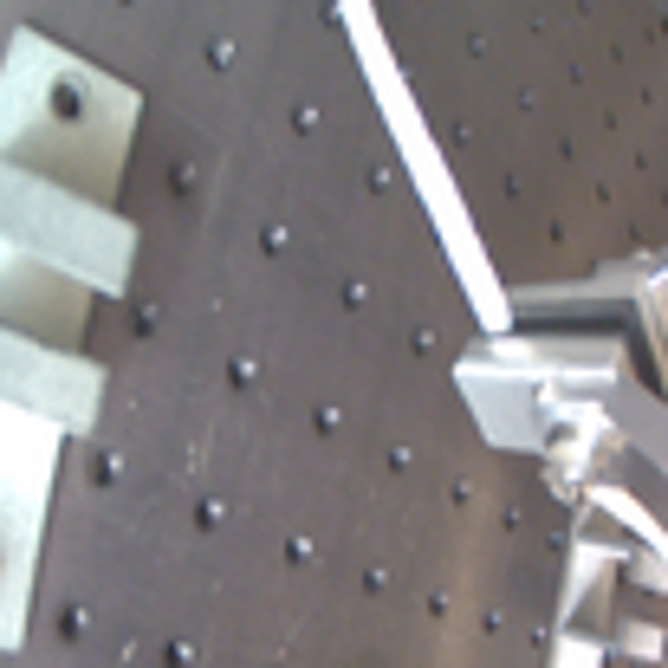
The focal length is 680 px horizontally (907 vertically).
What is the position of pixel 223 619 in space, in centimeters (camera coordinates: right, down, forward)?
(-2.5, 4.8, 14.6)

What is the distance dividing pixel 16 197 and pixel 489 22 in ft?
0.502

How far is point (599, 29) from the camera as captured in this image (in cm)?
24.7

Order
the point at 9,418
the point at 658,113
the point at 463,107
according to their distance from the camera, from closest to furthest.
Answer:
the point at 9,418
the point at 463,107
the point at 658,113

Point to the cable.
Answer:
[411,132]

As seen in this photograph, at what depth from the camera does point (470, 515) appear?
193 millimetres

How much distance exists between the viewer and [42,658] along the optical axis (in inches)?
4.80

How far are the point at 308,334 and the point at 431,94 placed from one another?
68mm

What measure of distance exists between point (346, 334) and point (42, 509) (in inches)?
3.15

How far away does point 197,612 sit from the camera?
0.142 metres

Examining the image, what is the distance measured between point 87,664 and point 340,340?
0.270ft

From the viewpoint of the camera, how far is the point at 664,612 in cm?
26.6

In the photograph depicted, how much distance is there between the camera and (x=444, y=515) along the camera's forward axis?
187 millimetres

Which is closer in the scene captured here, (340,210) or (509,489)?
(340,210)

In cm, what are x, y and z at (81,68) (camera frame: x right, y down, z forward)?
(-5.1, -4.1, 12.8)

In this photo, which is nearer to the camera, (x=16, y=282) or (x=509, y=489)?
(x=16, y=282)

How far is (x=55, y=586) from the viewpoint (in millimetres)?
124

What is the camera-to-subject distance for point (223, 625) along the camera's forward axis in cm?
14.6
